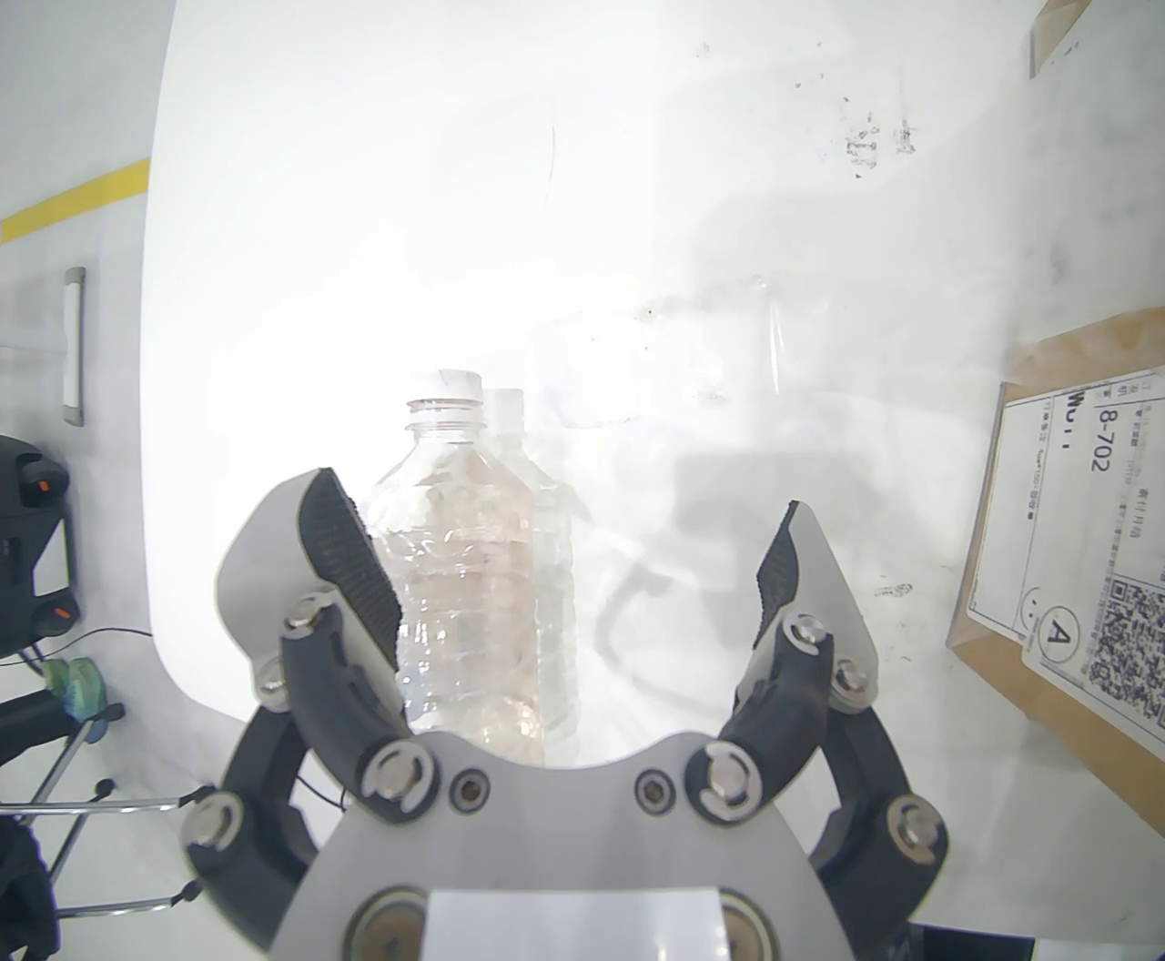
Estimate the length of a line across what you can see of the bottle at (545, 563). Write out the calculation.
Real size ≈ 16.3 cm
Endpoints: (513, 389), (577, 729)
Size in pixels = √((577 − 513)² + (729 − 389)²) = 346 px
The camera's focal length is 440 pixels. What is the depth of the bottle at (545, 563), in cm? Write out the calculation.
Depth = focal length × real size ÷ size in pixels = 440 × 16.3 ÷ 346 = 20.7 cm
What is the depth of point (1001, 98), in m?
0.134
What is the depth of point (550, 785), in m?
0.063
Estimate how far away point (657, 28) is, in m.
0.165
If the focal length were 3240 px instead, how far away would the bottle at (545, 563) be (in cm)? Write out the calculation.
Depth = focal length × real size ÷ size in pixels = 3240 × 16.3 ÷ 346 = 152.6 cm
